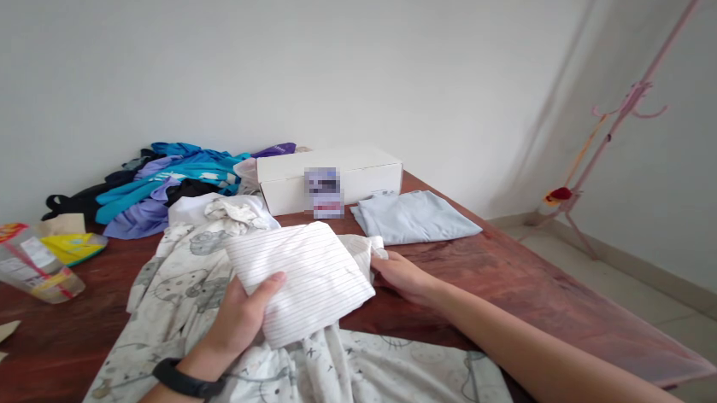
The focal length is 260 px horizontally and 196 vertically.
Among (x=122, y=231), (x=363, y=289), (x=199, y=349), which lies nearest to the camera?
(x=199, y=349)

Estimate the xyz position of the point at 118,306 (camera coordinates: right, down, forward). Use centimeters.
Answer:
(-40.5, 23.6, 38.8)

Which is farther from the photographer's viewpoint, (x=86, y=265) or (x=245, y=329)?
(x=86, y=265)

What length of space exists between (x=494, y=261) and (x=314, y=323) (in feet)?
1.127

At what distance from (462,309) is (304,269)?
19.4 cm

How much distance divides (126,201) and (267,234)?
0.513m

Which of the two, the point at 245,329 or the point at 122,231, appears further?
the point at 122,231

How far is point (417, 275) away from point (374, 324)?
10.9cm

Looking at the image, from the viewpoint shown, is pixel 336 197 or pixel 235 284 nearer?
pixel 235 284

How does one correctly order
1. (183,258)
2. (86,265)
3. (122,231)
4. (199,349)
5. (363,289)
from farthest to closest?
(122,231)
(86,265)
(183,258)
(363,289)
(199,349)

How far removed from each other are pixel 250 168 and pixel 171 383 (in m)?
0.607

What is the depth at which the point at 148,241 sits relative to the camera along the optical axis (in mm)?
560

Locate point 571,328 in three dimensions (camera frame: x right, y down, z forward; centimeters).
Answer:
(26.7, 21.5, 37.2)

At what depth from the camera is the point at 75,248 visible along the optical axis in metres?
0.480

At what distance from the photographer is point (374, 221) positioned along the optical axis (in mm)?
551

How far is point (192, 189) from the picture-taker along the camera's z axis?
628mm

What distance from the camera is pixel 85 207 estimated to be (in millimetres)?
594

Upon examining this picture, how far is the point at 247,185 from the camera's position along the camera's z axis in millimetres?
721

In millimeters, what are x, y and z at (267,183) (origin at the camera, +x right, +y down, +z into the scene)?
(-210, -54, 578)

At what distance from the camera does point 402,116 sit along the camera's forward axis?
3.731 ft

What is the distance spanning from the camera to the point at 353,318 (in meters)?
0.366

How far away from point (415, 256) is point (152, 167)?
76.9 cm

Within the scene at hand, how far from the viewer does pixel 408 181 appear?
835 mm
